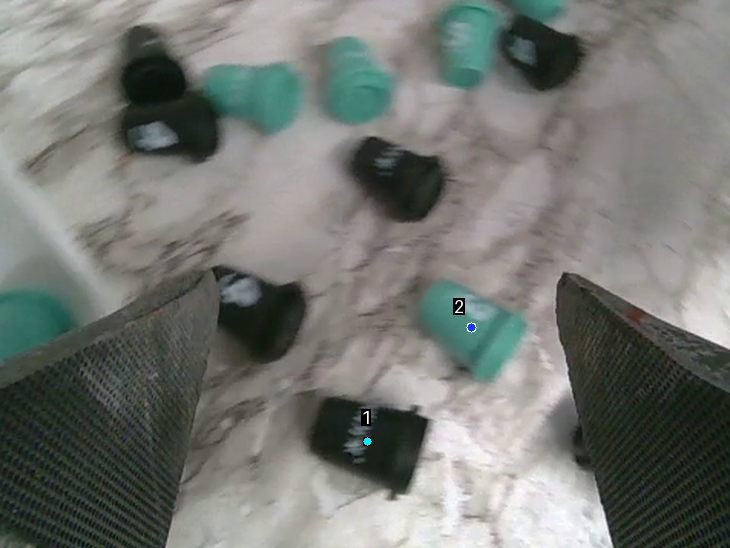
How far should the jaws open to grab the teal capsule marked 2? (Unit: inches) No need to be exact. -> 1 inch
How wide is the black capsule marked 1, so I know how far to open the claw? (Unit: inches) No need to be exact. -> 1 inch
